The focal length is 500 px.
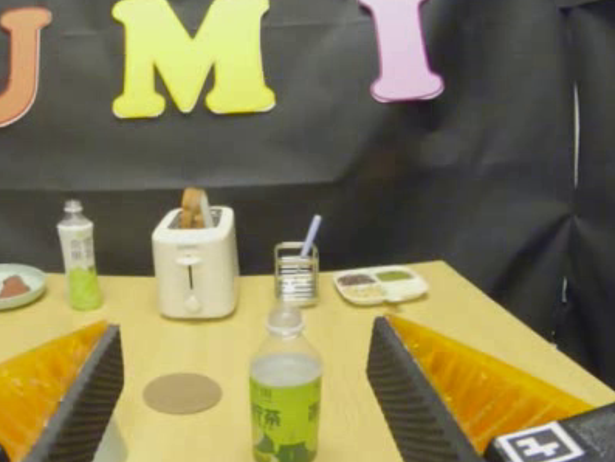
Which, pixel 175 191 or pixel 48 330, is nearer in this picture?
pixel 48 330

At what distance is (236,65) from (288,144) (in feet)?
0.72

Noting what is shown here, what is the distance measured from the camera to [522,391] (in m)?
0.11

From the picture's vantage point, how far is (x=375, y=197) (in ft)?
3.47

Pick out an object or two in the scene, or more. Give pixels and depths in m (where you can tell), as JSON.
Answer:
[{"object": "white toaster", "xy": [195, 262], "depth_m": 0.750}, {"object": "cup", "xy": [109, 448]}, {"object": "bottle", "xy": [285, 396], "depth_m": 0.389}, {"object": "coaster", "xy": [183, 393], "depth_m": 0.574}, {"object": "small holder", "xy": [298, 270], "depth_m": 0.827}, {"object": "tray", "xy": [380, 284], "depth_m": 0.869}]

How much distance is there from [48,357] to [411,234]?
1017 millimetres

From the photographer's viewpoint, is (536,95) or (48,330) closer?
(48,330)

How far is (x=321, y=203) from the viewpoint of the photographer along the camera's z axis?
3.431 feet

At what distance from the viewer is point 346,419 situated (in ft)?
1.71

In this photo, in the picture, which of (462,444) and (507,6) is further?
(507,6)

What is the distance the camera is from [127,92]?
3.100 feet

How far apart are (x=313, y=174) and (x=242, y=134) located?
0.17m

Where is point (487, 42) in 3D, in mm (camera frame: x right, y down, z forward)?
(424, -465, 1011)

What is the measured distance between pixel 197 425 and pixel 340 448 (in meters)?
0.16

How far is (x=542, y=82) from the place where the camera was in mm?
1027

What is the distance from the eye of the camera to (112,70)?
3.048ft

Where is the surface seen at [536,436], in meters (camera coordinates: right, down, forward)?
(0.045, 0.049, 0.083)

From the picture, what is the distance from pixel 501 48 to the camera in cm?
101.1
